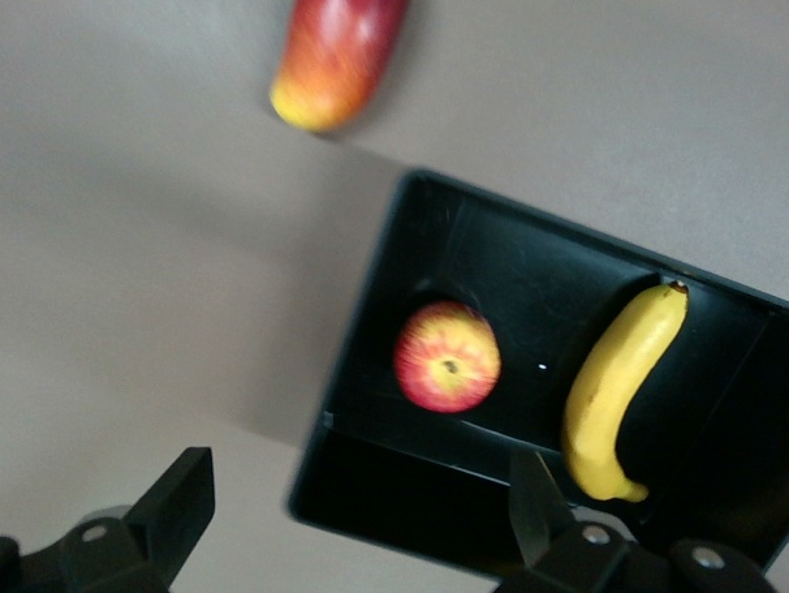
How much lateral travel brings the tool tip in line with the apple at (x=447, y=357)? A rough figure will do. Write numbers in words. five centimetres to the right
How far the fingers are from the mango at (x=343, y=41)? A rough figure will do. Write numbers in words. twenty-four centimetres
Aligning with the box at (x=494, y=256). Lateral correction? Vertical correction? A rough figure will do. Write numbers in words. nine centimetres to the right, then seven centimetres up
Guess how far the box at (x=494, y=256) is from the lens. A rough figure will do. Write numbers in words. thirty-eight centimetres
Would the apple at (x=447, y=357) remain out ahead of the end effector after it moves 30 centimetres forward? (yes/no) no
